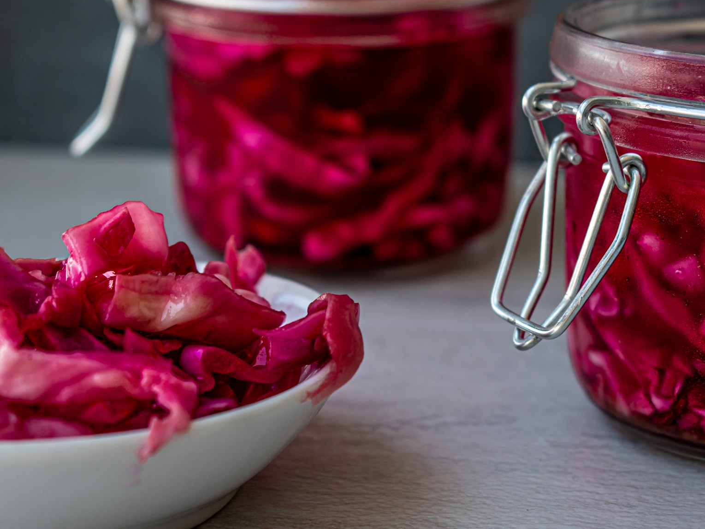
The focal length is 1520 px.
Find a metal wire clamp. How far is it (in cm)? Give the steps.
Location: (547, 178)
Endpoints: (532, 346), (587, 99)
Size in the image = √((587 - 532)² + (346 - 99)²) = 253 px
True size ≈ 5.3 cm
Depth = focal length × true size / size in the image = 1520 × 5.3 / 253 = 31.8 cm
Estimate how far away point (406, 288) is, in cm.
43.8
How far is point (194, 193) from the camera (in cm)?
44.0
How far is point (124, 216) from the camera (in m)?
0.322
